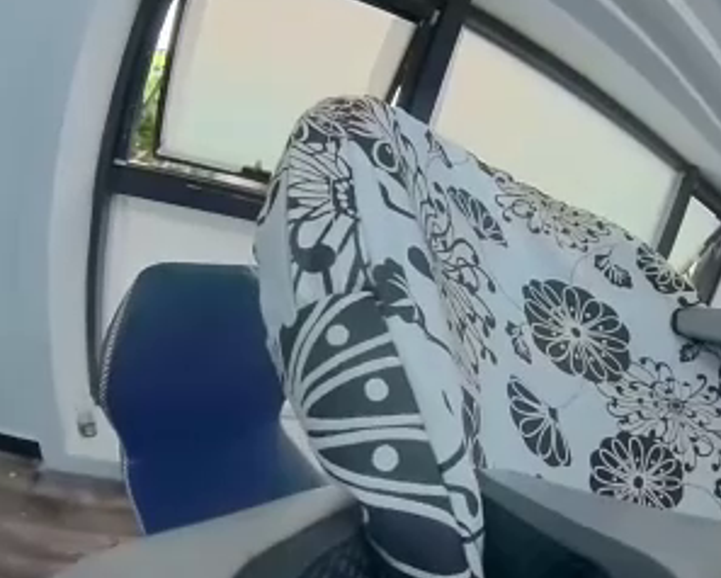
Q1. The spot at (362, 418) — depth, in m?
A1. 0.09m

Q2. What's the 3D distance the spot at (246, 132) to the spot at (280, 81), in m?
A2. 0.20m

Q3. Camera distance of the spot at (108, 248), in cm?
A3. 107cm

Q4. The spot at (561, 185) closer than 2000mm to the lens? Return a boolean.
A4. True

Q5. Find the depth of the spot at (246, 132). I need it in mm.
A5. 1188mm

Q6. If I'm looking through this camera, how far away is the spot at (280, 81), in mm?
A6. 1125mm

